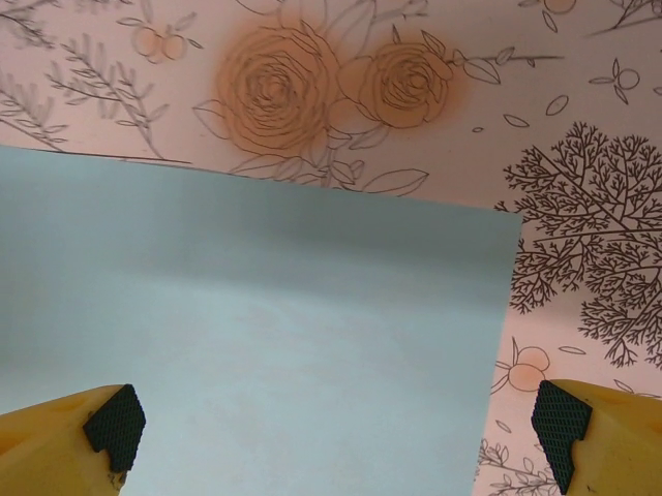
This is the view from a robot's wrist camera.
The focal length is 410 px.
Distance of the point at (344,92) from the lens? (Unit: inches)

Looks like 5.0 inches.

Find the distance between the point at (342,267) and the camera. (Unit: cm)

13.2 centimetres.

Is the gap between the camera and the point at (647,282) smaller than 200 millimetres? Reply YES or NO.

YES.

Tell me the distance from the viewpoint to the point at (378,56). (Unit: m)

0.125 metres from the camera.

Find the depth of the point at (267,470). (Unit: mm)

Approximately 142 millimetres.

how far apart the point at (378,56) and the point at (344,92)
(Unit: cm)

~1.5 centimetres

